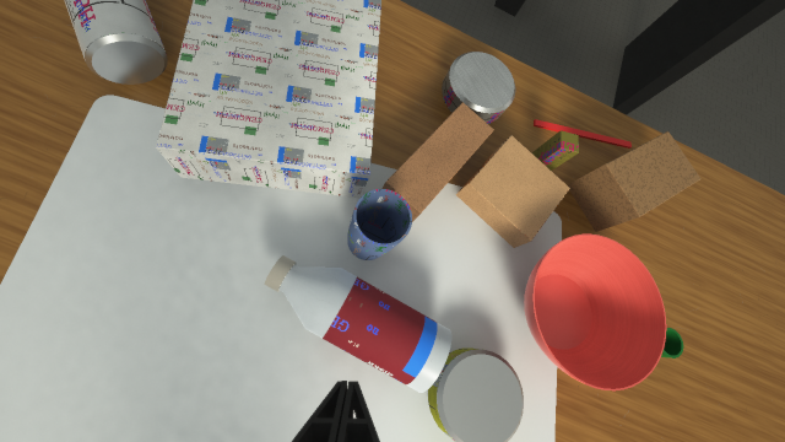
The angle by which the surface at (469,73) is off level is 0°.
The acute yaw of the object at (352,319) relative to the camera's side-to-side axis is 28°.
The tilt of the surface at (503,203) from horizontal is 1°.
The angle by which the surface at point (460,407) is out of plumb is 90°.
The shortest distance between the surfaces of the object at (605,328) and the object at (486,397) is 3.2 centimetres.
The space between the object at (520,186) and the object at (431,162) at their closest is 1.7 centimetres.
